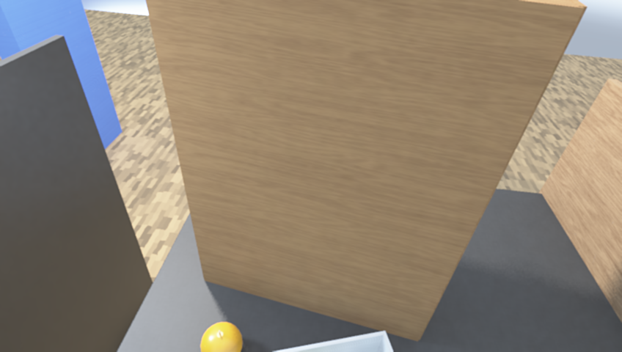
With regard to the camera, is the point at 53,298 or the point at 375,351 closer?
the point at 375,351

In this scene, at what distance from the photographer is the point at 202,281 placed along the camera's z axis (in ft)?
2.287

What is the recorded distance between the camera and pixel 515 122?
0.358m

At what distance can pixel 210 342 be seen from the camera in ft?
1.802

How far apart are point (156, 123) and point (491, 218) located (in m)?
2.286

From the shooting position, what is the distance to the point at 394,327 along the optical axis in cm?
62.2

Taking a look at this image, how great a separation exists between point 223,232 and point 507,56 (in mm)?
466

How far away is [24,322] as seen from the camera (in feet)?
2.704

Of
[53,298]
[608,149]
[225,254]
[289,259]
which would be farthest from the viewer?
[53,298]

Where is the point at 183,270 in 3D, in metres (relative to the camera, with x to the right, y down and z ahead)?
(-0.253, 0.189, 0.713)

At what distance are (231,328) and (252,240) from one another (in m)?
0.143

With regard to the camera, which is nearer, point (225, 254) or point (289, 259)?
point (289, 259)

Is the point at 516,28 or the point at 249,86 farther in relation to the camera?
the point at 249,86

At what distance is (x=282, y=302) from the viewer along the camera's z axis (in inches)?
26.41

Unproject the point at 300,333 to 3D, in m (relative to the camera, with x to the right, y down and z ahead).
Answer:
(-0.019, 0.276, 0.627)

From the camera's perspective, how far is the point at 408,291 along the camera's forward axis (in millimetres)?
555

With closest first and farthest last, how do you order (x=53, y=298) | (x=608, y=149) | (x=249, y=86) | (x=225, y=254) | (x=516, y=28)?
(x=516, y=28) < (x=249, y=86) < (x=225, y=254) < (x=608, y=149) < (x=53, y=298)

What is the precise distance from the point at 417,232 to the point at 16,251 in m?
0.846

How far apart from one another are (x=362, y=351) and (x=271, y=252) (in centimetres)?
21.7

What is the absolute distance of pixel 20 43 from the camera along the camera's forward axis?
5.137 ft

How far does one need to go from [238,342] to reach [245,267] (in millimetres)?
123

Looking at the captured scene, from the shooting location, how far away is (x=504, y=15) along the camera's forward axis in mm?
307

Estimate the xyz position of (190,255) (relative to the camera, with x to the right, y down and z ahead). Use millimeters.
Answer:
(-250, 165, 743)
